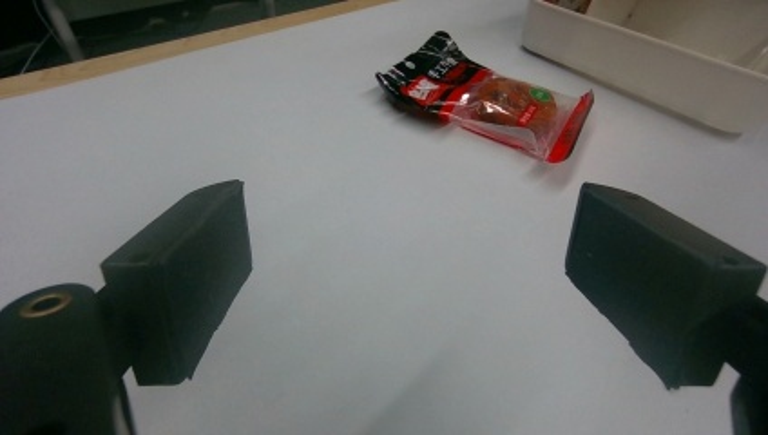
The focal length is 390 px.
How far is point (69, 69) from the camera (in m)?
0.319
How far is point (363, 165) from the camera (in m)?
0.256
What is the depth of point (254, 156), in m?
0.253
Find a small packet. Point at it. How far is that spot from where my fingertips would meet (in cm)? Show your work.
Where the fingertips would meet: at (401, 200), depth ~ 10.8 cm
Small packet: at (439, 84), depth ~ 31.9 cm
Ahead = object depth - fingertip depth = 31.9 - 10.8 = 21.1 cm
Right of the fingertips ~ 4.0 cm
Down from the fingertips ~ -10.4 cm
Total distance = sqrt(ahead**2 + right**2 + down**2) = sqrt(21.1**2 + 4.0**2 + (-10.4)**2) = 23.9 cm
